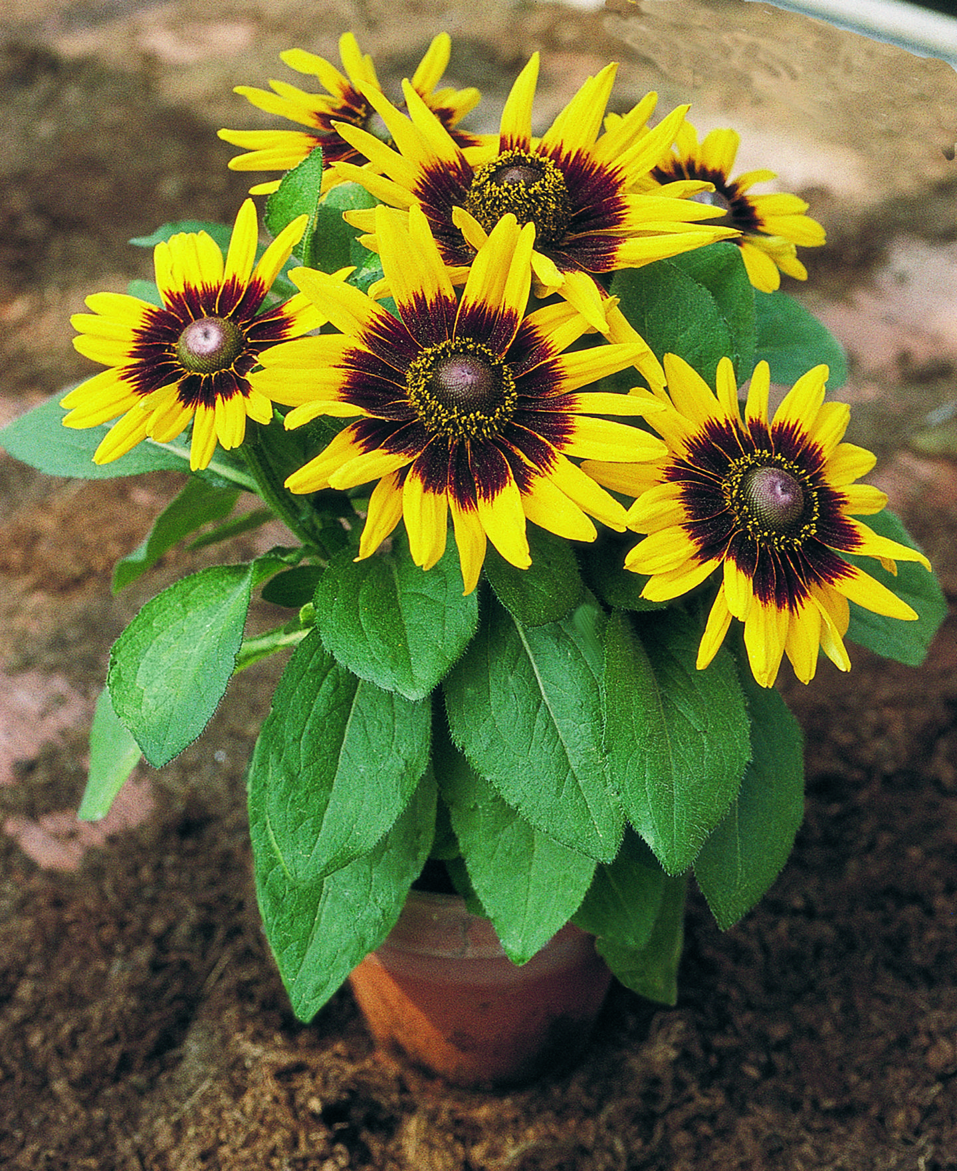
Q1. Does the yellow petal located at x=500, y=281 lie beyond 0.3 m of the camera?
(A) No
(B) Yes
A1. (B)

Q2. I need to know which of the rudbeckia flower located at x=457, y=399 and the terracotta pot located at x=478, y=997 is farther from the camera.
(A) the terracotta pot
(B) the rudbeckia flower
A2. (A)

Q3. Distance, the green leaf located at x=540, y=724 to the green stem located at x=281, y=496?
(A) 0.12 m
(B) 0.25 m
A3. (A)

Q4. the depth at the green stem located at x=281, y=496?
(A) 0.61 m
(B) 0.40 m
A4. (A)

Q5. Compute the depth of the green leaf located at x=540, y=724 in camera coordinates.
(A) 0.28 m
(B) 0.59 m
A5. (B)

